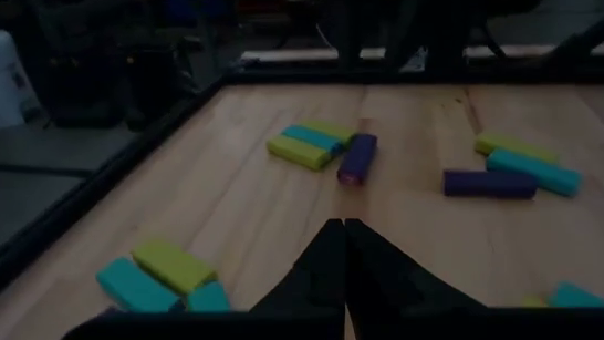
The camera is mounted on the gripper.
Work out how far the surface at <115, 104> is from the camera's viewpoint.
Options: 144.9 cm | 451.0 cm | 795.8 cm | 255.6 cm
255.6 cm
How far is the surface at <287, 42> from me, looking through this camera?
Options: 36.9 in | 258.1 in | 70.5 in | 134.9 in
134.9 in
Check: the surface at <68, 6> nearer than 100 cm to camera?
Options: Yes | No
No
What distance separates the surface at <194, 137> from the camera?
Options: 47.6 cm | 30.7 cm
47.6 cm
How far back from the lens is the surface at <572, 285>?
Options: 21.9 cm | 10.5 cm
21.9 cm
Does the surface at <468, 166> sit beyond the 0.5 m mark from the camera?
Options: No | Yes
No
